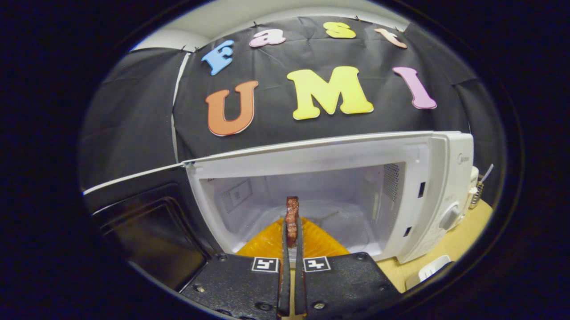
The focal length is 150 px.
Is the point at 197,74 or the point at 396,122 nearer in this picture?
the point at 396,122

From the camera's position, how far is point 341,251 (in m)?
0.08

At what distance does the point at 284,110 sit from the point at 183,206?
54.1 cm

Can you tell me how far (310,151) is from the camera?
123mm

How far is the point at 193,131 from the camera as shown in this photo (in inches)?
25.08

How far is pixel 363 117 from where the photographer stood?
0.50 meters

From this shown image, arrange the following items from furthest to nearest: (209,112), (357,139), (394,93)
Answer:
(209,112)
(394,93)
(357,139)

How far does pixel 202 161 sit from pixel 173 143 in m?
0.75

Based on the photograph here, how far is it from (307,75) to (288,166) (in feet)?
2.05

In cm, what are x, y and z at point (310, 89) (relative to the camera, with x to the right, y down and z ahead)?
(10.6, -36.8, 53.8)

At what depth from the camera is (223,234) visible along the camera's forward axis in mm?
164

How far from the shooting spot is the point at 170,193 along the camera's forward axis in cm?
11.4

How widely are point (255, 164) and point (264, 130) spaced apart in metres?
0.48

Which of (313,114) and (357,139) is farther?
(313,114)

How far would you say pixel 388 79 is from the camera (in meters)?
0.43

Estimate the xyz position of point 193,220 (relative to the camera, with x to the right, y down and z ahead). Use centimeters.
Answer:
(-11.4, 8.0, 13.6)

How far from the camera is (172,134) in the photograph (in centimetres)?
61.7

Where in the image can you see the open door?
(147, 226)
